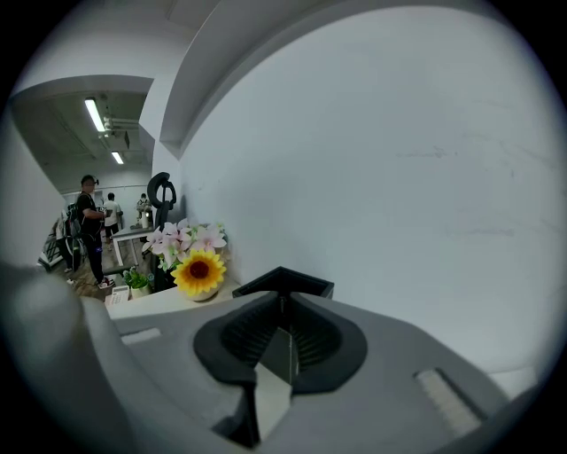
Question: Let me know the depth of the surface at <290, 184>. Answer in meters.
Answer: 0.192 meters

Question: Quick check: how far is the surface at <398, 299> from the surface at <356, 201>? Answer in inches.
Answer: 4.9 inches

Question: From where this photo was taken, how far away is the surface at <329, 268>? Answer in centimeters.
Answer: 16.8 centimeters

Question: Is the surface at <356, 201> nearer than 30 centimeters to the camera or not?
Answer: yes

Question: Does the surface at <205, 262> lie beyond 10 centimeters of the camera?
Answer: yes

